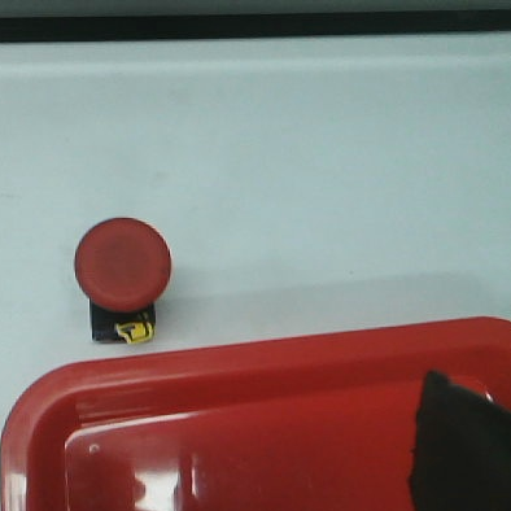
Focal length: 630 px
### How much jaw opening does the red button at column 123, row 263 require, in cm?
About 3.6 cm.

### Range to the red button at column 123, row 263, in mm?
About 253 mm.

